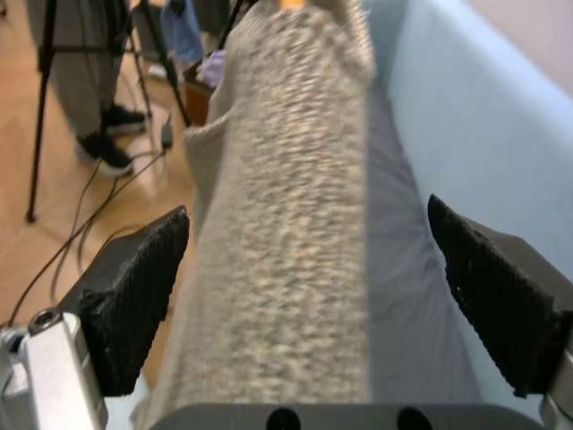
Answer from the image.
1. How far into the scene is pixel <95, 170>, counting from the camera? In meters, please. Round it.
Close to 1.47 m.
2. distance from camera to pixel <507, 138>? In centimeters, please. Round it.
65 cm from the camera.
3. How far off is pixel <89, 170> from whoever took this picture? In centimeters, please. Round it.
Close to 147 cm.
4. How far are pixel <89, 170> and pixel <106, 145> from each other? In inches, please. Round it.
Close to 5 in.
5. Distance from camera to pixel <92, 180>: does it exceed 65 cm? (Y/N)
Y
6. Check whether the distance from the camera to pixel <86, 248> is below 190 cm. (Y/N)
Y
